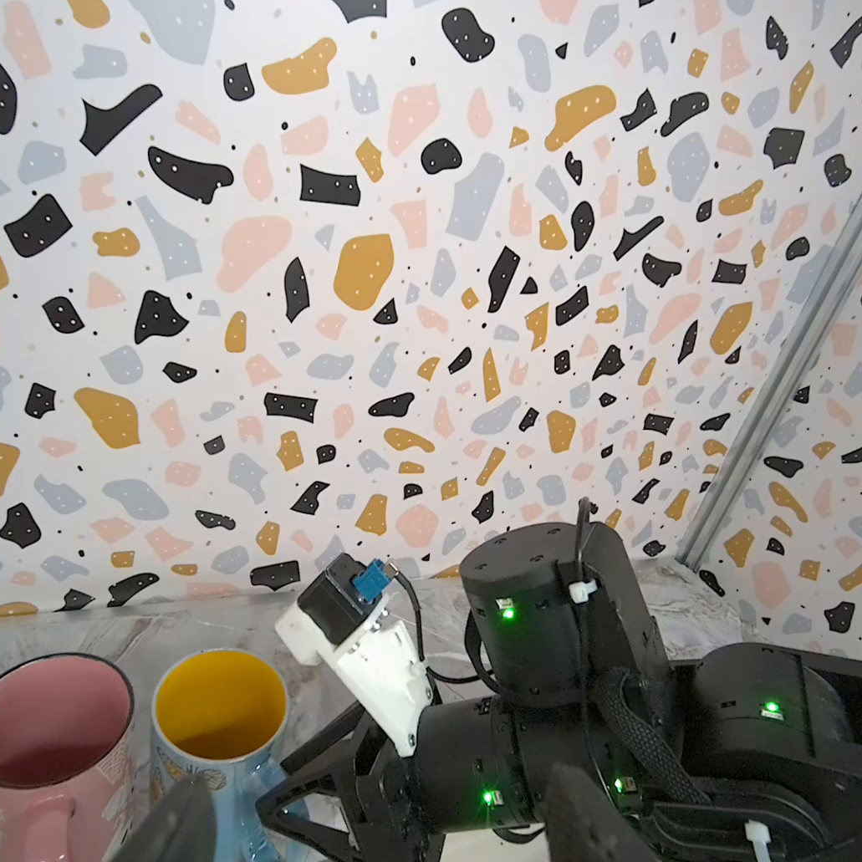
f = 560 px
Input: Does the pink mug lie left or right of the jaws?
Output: left
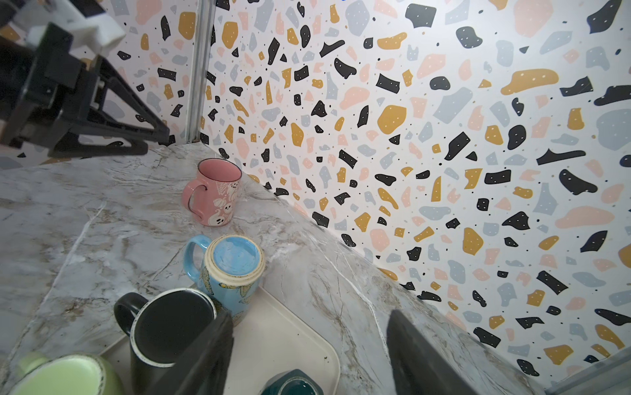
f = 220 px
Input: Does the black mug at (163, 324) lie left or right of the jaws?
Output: left
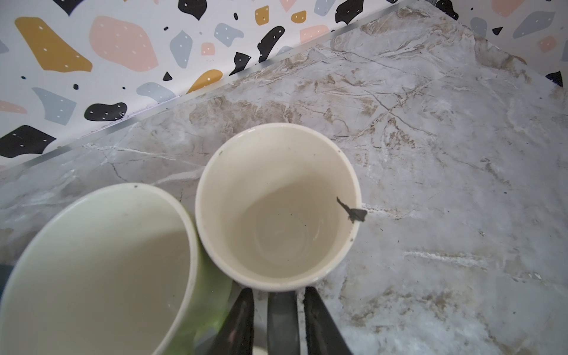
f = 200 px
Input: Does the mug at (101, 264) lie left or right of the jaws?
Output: left
